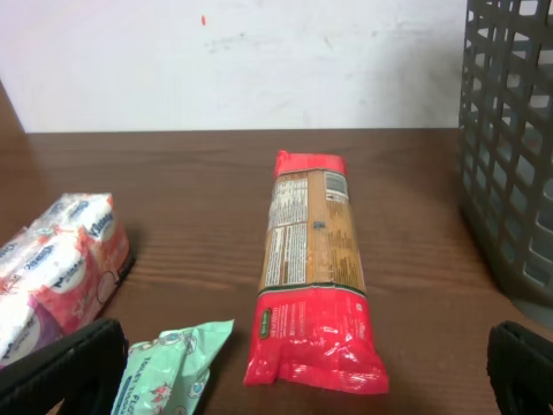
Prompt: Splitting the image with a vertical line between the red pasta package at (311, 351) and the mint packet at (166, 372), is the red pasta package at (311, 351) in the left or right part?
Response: right

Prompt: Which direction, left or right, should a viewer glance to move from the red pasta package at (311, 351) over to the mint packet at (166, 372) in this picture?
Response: left

